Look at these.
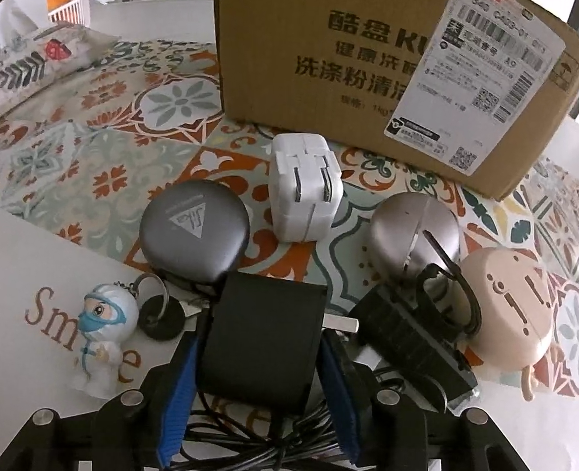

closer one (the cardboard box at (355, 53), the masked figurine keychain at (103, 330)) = masked figurine keychain
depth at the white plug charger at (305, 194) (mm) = 135
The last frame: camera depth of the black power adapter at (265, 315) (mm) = 112
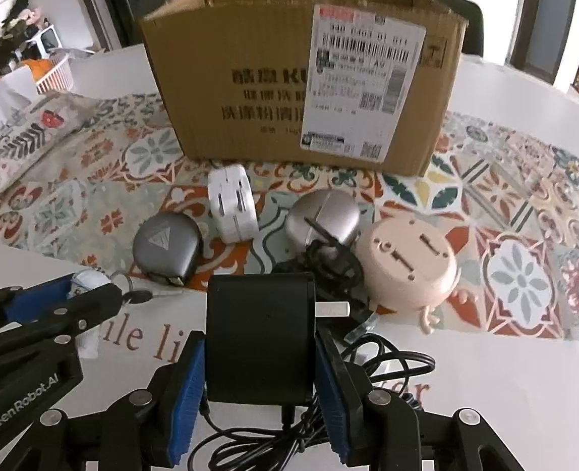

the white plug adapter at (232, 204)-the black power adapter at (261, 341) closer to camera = black power adapter
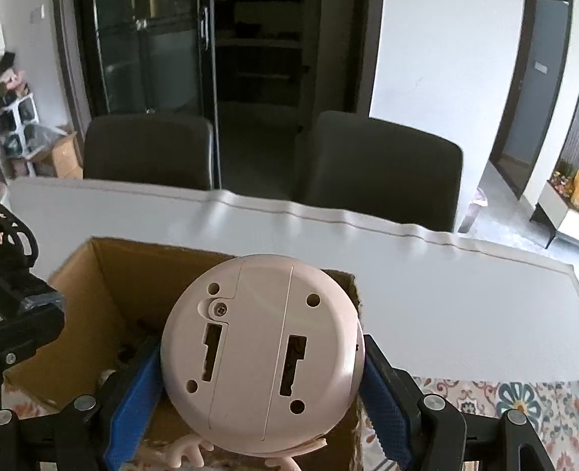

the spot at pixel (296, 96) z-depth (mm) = 3018
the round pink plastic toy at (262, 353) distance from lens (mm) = 89
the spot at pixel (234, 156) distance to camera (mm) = 2263
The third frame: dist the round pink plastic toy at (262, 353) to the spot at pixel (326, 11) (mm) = 1520
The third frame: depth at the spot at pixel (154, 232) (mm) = 481
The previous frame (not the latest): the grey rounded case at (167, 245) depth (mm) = 208
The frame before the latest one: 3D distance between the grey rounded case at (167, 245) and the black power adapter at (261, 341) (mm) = 128
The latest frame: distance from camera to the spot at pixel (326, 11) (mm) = 1153
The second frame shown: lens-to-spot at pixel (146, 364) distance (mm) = 184
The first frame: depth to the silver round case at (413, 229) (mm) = 149
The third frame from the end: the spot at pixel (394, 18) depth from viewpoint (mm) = 134
